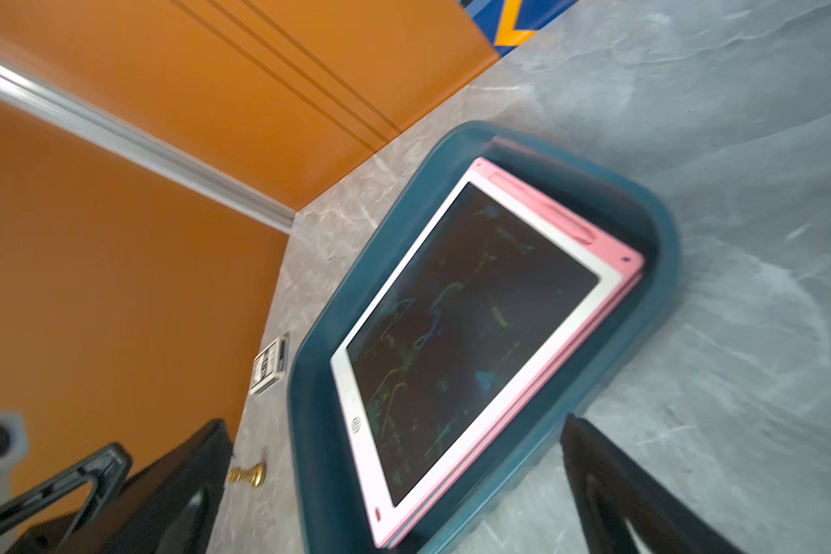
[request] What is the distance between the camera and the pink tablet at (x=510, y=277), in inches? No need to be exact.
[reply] 11in.
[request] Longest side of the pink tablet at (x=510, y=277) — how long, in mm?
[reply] 286mm.
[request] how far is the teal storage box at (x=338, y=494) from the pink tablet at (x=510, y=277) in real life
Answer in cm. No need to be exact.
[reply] 25cm.
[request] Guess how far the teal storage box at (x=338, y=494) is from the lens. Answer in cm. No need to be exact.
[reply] 33cm.
